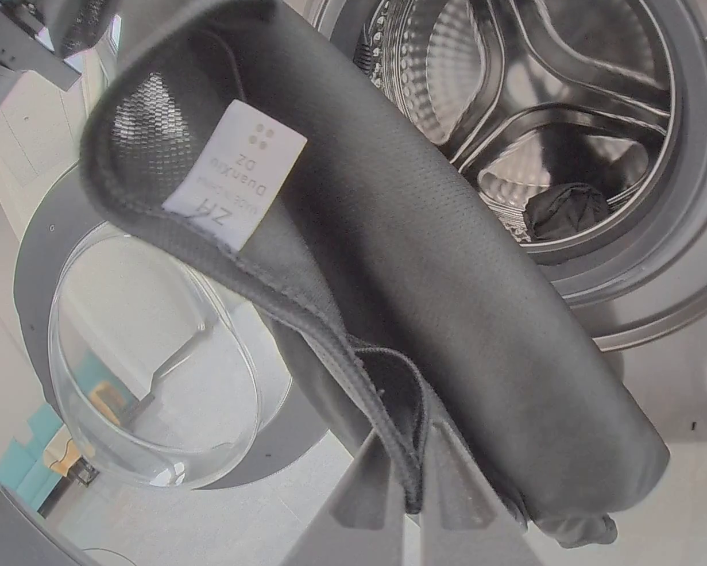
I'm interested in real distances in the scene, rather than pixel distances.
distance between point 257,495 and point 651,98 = 1.176 m.
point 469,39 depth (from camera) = 0.342 m.
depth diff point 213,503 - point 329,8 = 0.600 m.
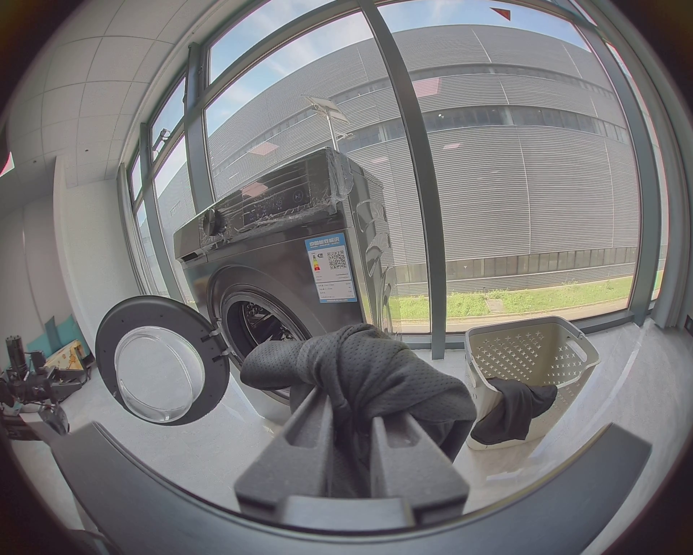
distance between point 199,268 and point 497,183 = 1.120 m.
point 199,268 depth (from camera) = 0.440 m.
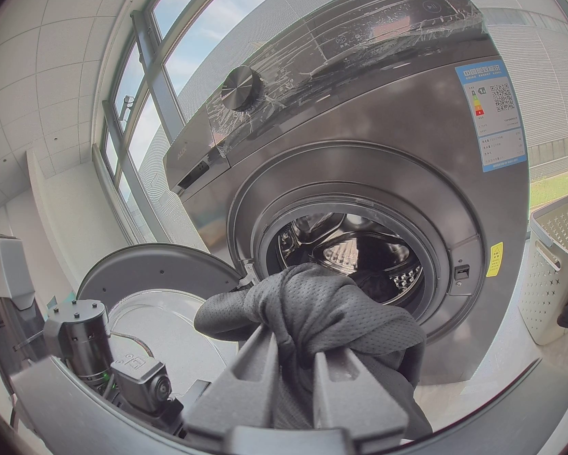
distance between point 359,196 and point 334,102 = 0.112 m.
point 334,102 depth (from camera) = 0.158 m.
